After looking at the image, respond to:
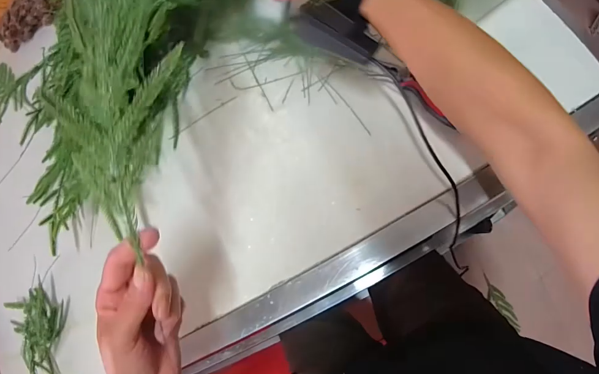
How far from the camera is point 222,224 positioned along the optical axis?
1.279ft

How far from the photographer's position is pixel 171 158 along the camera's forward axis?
430 millimetres

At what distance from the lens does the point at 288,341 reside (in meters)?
0.58

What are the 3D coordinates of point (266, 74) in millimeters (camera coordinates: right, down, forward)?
(-38, -132, 425)

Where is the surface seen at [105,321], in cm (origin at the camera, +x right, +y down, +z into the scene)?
(-13.5, 8.9, 22.2)

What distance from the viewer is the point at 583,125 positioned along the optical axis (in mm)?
323

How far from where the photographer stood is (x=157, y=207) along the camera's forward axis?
16.40 inches

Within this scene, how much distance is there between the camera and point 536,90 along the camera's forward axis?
0.22m

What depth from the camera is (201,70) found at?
17.84 inches

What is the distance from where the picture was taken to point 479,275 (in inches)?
37.78

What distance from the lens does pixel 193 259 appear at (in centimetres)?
38.7

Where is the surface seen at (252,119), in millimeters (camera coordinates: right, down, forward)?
(-53, -76, 413)
